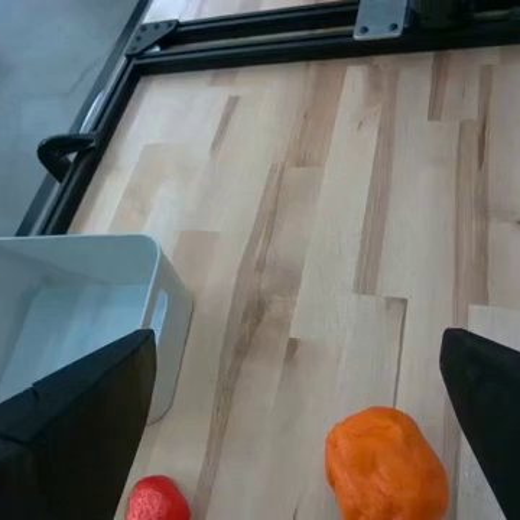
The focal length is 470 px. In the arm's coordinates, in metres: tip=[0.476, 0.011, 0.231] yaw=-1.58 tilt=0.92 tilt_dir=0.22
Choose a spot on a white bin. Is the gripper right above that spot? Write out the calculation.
White bin: pixel (59, 321)
Going straight down, the gripper lands at: (371, 460)
Offset right in the picture ≈ -0.281 m
Offset up in the picture ≈ 0.143 m
Picture right, in the arm's axes = (cos(yaw), sin(yaw)) = (cos(-1.58), sin(-1.58)) = (-0.009, -1.000)
Picture up, in the arm's axes = (-sin(yaw), cos(yaw)) = (1.000, -0.009)
Move = offset right · picture right + offset up · picture up = -0.281 · (-0.009, -1.000) + 0.143 · (1.000, -0.009) = (0.146, 0.280) m
Goal = tip + move = (0.476, 0.011) + (0.146, 0.280) = (0.622, 0.291) m
Length of the move = √(0.146² + 0.280²) = 0.316 m
Lined up (within 0.02 m)? 0.316 ≥ 0.02, so no
